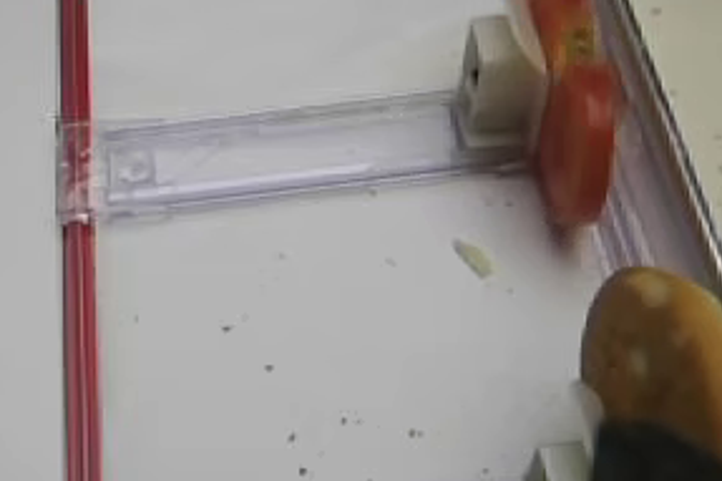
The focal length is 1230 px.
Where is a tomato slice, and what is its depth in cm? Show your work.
Position in the image: (577, 122)
Endpoints: (570, 225), (579, 64)
Size in pixels = sqrt((579 - 570)^2 + (225 - 64)^2) = 161 px
Actual size: about 4.5 cm
Distance from the camera = focal length * actual size / size in pixels = 1230 * 4.5 / 161 = 34.4 cm
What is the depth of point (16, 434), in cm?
36.1
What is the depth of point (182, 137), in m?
0.414
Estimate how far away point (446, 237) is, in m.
0.382
